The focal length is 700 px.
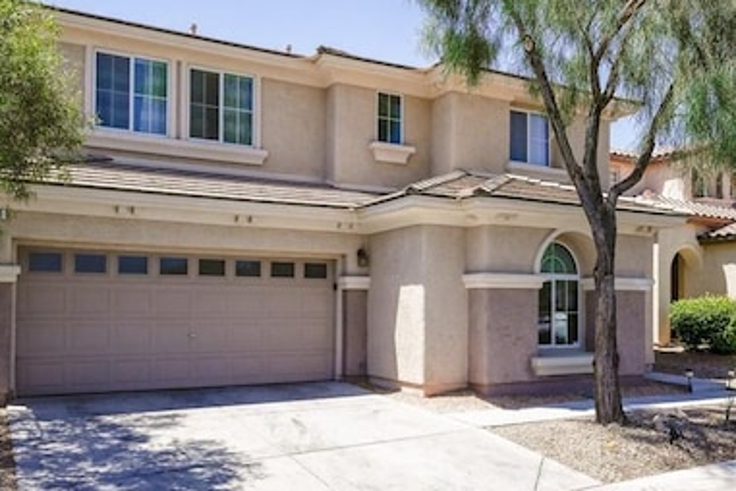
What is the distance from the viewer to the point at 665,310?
19.9 metres

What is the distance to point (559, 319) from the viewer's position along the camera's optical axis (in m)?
13.5

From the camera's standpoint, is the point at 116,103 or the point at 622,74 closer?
the point at 622,74

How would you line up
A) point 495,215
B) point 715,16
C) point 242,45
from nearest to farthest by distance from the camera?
point 715,16 → point 495,215 → point 242,45

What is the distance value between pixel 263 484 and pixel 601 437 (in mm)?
4656

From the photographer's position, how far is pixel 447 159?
614 inches

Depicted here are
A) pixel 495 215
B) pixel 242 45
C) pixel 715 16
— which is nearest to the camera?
pixel 715 16

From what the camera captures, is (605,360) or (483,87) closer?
(605,360)

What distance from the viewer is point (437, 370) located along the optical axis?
481 inches

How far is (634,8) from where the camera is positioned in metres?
9.44

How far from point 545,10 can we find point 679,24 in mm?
1730

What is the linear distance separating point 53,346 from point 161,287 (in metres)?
2.02

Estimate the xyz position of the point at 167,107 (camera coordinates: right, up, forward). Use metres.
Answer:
(-3.89, 2.66, 14.31)

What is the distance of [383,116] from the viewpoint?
1582 cm

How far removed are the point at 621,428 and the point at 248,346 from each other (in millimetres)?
7148

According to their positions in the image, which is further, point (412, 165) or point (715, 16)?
point (412, 165)

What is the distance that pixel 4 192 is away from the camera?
372 inches

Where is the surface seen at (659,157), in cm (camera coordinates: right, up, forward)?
(539, 162, 1277)

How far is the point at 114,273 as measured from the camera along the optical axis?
12.7 metres

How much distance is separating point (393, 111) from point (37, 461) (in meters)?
10.4

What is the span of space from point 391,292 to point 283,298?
222 centimetres

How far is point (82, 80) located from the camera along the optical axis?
13.6 meters

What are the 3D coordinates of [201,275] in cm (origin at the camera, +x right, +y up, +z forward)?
(-306, -58, 1331)
